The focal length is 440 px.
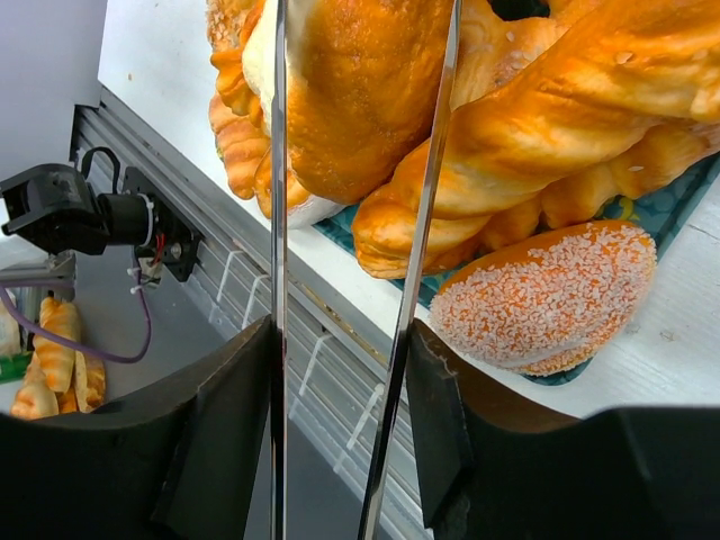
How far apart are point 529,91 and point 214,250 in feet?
1.348

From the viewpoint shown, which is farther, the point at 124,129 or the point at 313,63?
the point at 124,129

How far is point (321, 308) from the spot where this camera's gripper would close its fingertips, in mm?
235

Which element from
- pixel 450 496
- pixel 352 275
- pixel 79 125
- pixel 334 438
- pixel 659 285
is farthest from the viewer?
pixel 79 125

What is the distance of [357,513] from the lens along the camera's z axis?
0.367 meters

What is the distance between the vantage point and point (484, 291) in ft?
0.680

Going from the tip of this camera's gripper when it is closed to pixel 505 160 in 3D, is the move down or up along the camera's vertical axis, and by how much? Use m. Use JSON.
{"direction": "up", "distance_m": 0.057}

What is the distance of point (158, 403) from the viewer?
7.4 centimetres

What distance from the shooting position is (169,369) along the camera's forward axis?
0.567m

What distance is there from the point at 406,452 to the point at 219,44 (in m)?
0.323

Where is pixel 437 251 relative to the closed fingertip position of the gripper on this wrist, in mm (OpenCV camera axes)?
(43, -29, 62)

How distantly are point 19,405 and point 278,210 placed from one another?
76.4 centimetres

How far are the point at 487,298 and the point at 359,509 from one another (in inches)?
9.83

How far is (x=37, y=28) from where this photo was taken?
61.3 centimetres

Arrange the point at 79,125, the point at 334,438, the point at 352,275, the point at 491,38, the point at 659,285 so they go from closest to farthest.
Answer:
the point at 491,38 → the point at 659,285 → the point at 352,275 → the point at 334,438 → the point at 79,125

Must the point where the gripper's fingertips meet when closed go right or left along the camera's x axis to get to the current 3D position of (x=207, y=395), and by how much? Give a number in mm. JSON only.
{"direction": "left", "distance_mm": 22}

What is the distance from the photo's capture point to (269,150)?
326mm

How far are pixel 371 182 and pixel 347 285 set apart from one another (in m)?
0.146

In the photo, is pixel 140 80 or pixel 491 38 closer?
pixel 491 38

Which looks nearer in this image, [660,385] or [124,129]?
[660,385]

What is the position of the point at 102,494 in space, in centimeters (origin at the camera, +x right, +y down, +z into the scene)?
(-3.0, 2.5, 5.1)

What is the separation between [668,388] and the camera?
8.48 inches

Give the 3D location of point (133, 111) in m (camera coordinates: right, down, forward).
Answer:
(-0.317, -0.230, 0.609)

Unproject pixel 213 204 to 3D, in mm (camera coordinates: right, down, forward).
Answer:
(-163, -80, 486)

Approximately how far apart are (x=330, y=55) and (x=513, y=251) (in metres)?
0.119

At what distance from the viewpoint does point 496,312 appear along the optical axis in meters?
0.201

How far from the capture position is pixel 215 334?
490 mm
